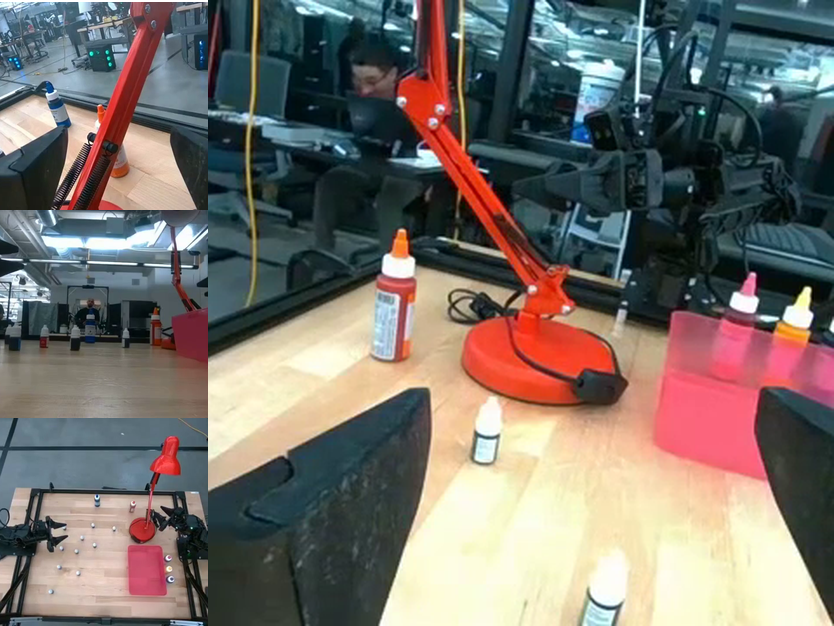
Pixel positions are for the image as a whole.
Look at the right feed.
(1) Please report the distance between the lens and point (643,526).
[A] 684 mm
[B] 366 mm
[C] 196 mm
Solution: B
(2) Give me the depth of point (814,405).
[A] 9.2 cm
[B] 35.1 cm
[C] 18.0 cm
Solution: A
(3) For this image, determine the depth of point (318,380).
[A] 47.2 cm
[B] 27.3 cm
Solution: A
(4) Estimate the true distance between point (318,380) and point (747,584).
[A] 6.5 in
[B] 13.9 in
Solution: B
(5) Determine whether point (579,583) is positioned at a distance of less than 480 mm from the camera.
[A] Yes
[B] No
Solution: A
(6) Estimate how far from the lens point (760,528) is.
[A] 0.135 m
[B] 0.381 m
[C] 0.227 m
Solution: B
